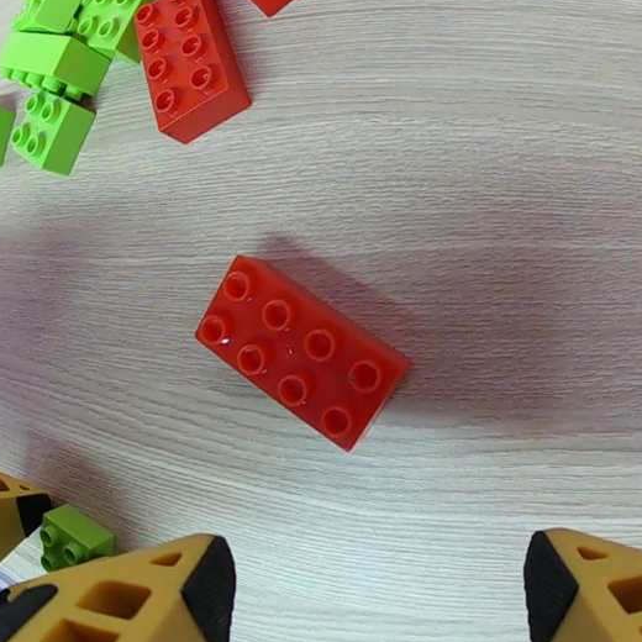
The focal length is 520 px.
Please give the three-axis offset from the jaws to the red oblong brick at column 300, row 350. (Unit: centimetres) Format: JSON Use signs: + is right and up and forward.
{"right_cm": -2.3, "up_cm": 0.2, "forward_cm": 7.3}
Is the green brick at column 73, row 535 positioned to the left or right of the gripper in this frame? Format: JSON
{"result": "left"}
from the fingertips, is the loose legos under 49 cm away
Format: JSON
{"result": true}
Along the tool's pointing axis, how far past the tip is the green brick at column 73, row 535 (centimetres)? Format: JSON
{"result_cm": 5.5}
